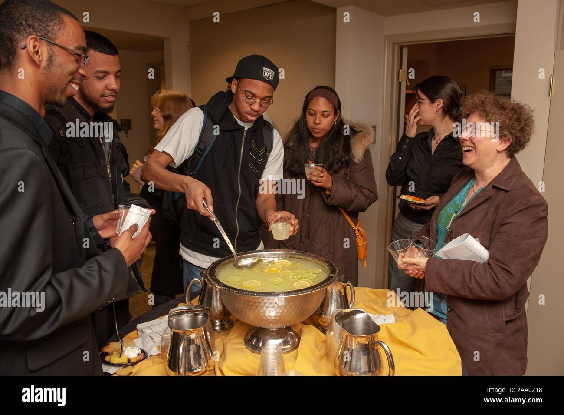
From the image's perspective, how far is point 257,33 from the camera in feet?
15.3

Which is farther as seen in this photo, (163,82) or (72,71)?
(163,82)

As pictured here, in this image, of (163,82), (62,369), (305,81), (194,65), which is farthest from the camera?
(163,82)

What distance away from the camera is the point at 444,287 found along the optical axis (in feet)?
5.98

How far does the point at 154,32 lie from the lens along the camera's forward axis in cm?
521

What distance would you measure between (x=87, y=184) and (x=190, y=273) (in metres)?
0.86

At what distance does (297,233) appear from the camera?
2.97 meters

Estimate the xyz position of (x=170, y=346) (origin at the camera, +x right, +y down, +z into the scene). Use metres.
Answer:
(-0.35, 0.43, 1.33)

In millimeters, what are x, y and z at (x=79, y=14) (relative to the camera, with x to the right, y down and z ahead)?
(-2163, -2063, 4559)

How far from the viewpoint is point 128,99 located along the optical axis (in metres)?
7.32

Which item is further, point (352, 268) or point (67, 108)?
point (352, 268)

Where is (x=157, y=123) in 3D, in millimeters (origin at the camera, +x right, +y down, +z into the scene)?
(-1069, -721, 3656)

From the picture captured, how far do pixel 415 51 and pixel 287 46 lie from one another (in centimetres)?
326

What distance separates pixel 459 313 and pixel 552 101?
180cm

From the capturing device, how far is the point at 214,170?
8.07ft

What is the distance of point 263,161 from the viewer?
2.55 meters

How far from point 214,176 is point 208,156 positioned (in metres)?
0.12

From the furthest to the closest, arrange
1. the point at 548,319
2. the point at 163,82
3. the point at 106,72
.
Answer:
the point at 163,82 > the point at 548,319 > the point at 106,72

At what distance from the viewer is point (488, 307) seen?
1.86 metres

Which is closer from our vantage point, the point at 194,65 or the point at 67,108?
the point at 67,108

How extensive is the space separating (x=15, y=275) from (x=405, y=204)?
2.64 metres

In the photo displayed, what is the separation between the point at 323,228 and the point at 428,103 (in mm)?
1183

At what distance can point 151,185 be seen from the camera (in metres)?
3.20
